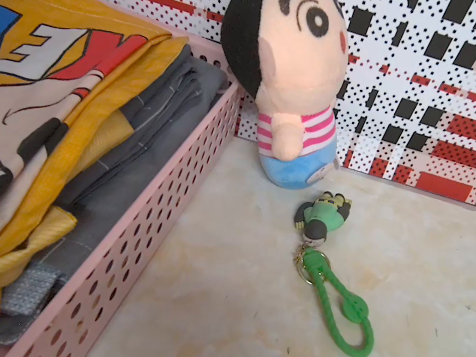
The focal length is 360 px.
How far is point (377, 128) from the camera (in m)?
0.43
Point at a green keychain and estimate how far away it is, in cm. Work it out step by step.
Position in the image: (319, 216)
Opposite edges: (317, 199), (342, 351)
Size in the image = √((342 - 317)² + (351 - 199)²) = 154 px
Real size ≈ 12.8 cm
Depth = focal length · real size / size in the image = 360 · 12.8 / 154 = 29.9 cm
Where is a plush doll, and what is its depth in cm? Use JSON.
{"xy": [284, 27], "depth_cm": 25.9}
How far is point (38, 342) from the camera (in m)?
0.17
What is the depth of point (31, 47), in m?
0.28
